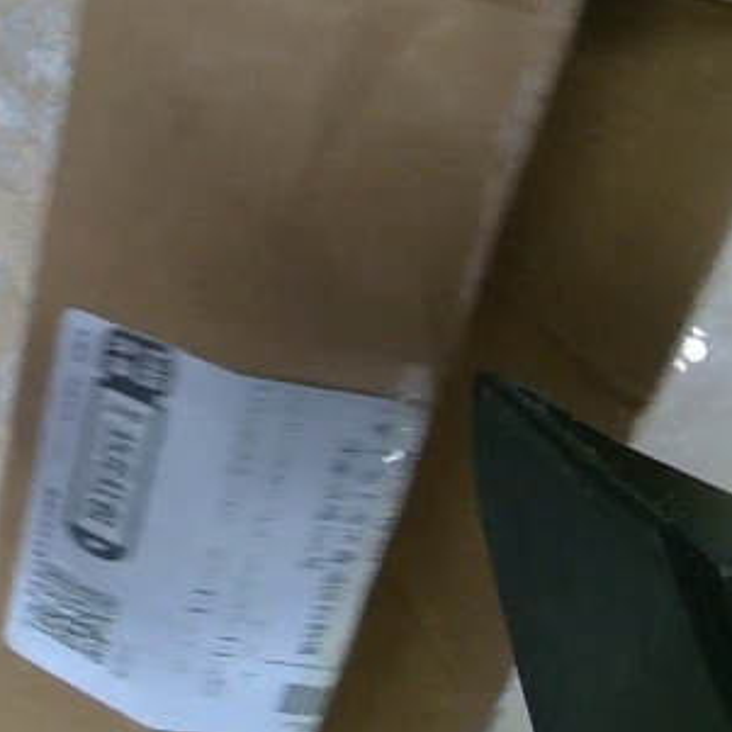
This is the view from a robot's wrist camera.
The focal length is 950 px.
open gripper how much for the white printed label at (212, 507) (millimeters)? Digits only. 60
Please estimate how far the white printed label at (212, 507) lies from the box at (331, 62). [millimeters] Digits only. 75
